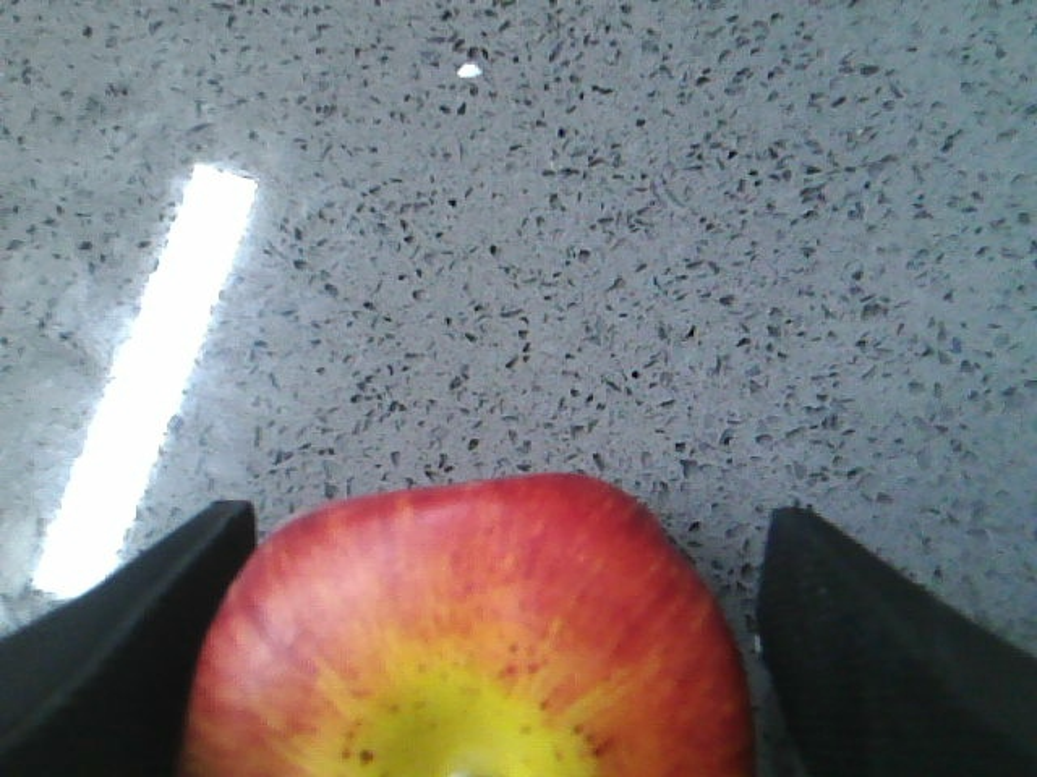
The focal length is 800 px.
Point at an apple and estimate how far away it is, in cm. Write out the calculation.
Location: (516, 627)
Edges: (211, 625), (725, 625)
Size in the image = 725 - 211 = 514 px
Real size ≈ 5.8 cm
Depth = focal length * real size / size in the image = 800 * 5.8 / 514 = 9.0 cm
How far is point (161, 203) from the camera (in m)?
0.166
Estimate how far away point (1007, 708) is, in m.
0.064
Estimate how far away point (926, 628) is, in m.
0.079
